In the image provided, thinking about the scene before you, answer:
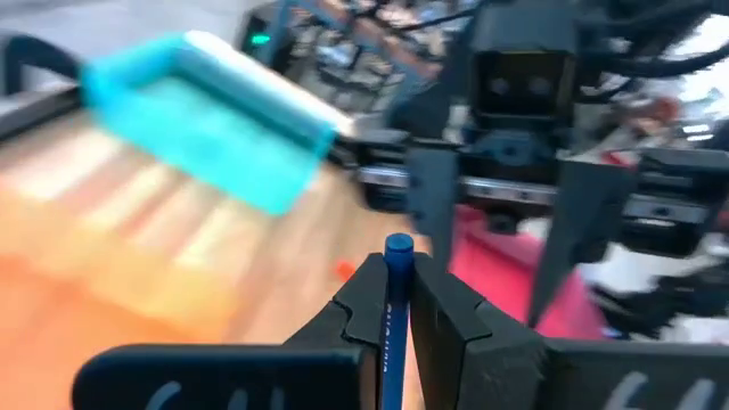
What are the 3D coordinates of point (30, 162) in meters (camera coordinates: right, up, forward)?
(-0.319, 0.044, 0.345)

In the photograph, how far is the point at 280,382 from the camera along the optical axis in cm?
3.5

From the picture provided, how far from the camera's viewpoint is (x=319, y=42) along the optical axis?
2653 millimetres

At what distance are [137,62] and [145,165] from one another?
0.139 metres

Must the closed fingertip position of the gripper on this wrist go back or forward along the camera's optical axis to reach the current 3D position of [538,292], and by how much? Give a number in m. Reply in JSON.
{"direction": "forward", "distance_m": 0.044}

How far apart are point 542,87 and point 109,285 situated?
349 mm

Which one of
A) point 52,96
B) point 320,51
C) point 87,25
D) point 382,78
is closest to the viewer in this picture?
point 52,96

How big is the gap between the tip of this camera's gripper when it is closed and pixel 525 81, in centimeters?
13.2

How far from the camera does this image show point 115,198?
36.5 cm

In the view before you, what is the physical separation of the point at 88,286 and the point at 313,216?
0.842 feet

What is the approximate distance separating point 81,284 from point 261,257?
159 mm

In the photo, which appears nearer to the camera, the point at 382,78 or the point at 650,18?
the point at 650,18

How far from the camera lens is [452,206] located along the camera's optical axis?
0.633 ft

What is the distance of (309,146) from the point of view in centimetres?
58.9

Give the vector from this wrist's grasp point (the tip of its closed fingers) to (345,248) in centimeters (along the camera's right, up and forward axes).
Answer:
(-3.8, -3.3, 37.2)

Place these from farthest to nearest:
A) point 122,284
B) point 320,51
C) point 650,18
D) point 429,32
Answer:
1. point 320,51
2. point 429,32
3. point 122,284
4. point 650,18

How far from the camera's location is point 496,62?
0.180 m

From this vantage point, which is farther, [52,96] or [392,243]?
[52,96]

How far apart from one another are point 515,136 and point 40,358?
0.341 meters

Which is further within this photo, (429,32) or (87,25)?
(87,25)

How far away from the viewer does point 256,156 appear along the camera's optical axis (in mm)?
522

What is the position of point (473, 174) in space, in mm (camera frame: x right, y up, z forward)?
(62, 20, 214)

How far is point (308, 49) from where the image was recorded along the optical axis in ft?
8.485

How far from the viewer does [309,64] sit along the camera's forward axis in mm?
2561

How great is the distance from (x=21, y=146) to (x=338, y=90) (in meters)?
2.497

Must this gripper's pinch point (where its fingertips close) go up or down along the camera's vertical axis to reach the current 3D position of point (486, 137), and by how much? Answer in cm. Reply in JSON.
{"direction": "up", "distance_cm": 5.9}

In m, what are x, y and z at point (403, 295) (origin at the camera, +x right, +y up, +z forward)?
(0.010, -0.023, 0.099)
